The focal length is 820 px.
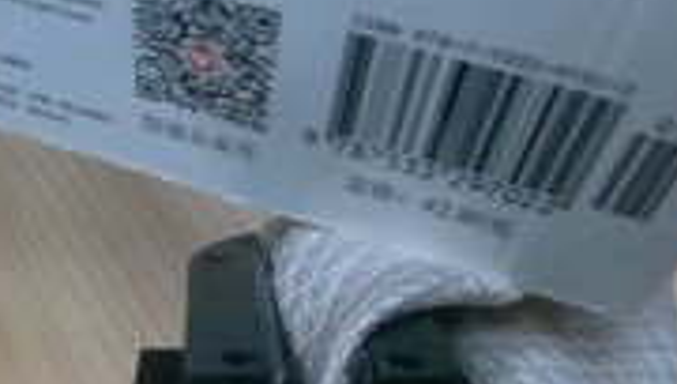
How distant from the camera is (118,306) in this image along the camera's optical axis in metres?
0.198

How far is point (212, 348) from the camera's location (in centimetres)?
8.0

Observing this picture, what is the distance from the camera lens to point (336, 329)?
88 millimetres

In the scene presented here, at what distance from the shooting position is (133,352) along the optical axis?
190 millimetres

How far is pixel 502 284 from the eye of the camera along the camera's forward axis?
0.293 feet

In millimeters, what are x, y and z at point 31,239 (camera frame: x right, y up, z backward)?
(-83, -12, -211)

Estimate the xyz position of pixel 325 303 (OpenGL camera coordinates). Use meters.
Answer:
(-0.002, -0.012, -0.091)

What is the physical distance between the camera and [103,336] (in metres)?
0.192

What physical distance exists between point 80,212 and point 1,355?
48 mm

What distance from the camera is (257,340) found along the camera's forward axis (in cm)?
8.2

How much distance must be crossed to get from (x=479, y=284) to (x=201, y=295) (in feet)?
0.099

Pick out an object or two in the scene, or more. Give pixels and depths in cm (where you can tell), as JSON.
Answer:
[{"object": "barcode", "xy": [509, 133]}, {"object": "white cloth", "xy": [539, 367], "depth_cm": 10.2}]

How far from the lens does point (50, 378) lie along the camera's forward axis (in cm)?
18.3
